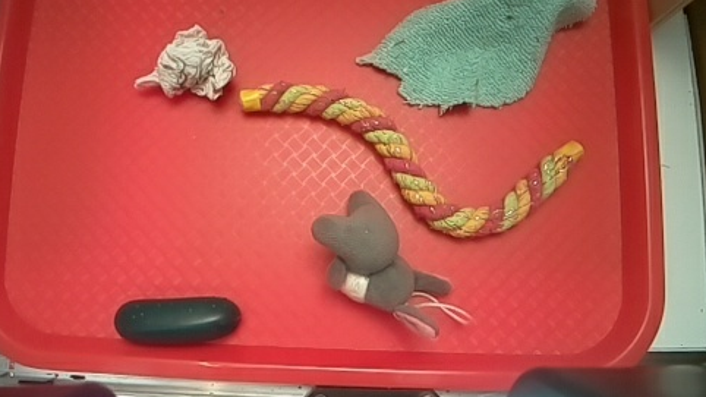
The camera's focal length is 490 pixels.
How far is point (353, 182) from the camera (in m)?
0.275
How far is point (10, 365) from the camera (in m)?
0.280
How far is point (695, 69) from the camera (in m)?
0.284
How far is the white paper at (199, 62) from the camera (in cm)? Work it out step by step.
Real size ≈ 4.3 cm
Edges: (170, 97), (219, 40)
Size in pixels = √((219 - 170)² + (97 - 40)²) = 75 px
Depth = focal length · real size / size in pixels = 490 · 4.3 / 75 = 28.1 cm
